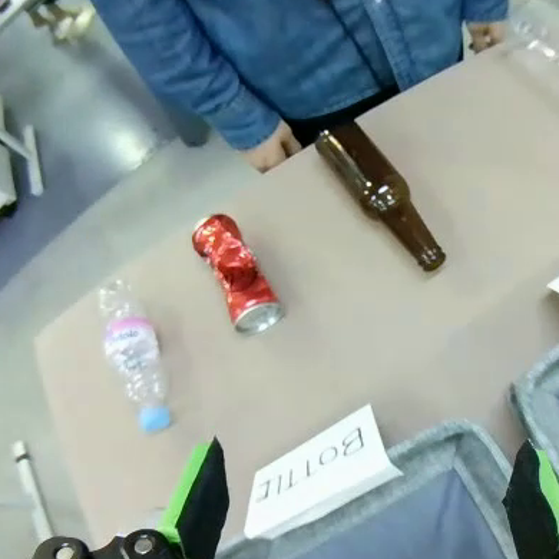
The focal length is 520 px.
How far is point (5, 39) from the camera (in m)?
2.648
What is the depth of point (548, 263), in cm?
47.1
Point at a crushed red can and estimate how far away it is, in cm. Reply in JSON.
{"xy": [254, 310], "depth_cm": 49.3}
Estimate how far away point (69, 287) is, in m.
1.769
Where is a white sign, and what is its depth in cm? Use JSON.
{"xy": [344, 462], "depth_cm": 40.4}
